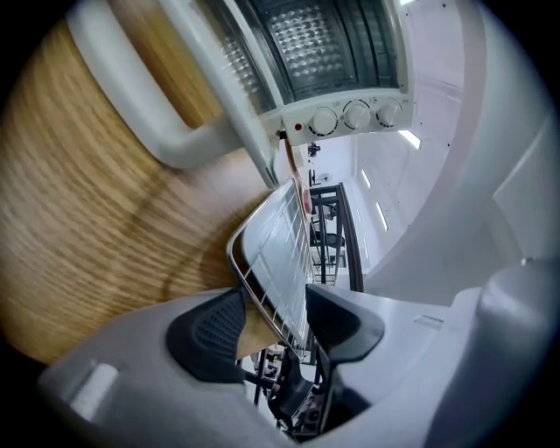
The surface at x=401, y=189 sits 301.7cm from the camera.
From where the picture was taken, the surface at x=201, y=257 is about 7.6cm away.
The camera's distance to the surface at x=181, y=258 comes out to 6.3cm.
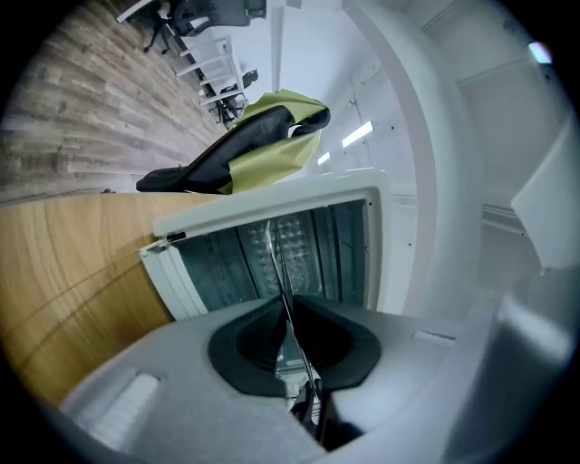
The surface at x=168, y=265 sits 11.7cm from the camera.
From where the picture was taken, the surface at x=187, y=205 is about 21.3cm away.
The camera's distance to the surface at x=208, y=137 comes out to 192.9cm.
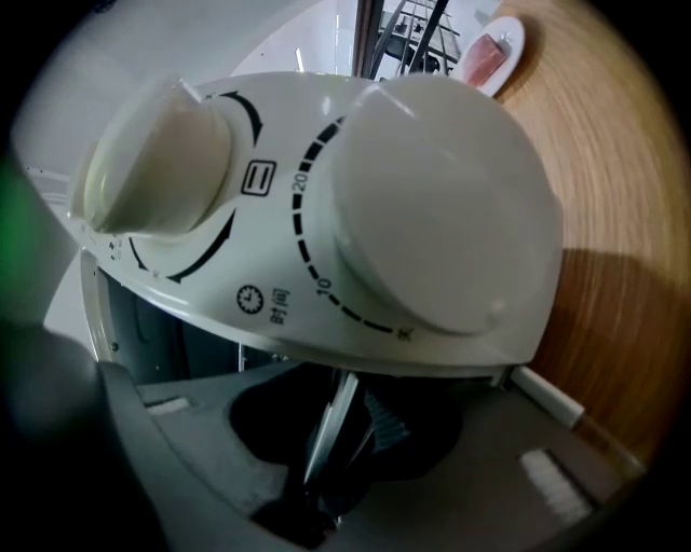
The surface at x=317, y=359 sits 6.7cm from the camera.
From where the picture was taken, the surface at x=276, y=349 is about 6.6cm away.
